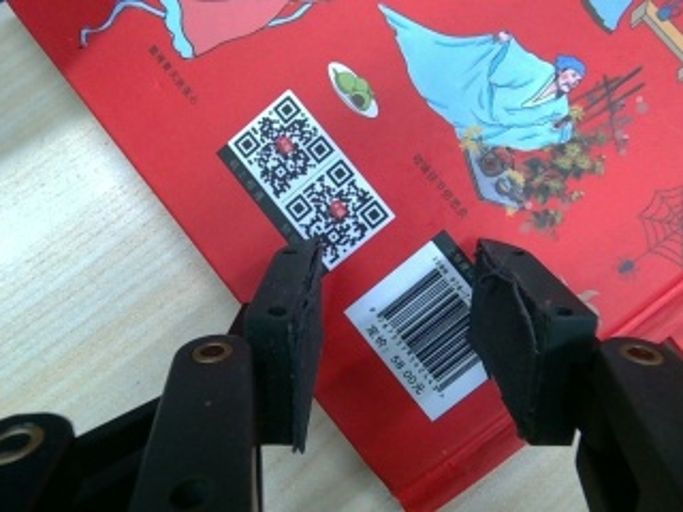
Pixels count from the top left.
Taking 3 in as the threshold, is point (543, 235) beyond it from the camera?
Yes
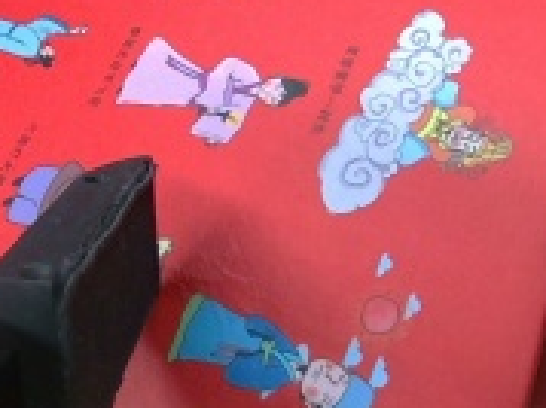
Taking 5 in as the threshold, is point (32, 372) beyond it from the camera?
No
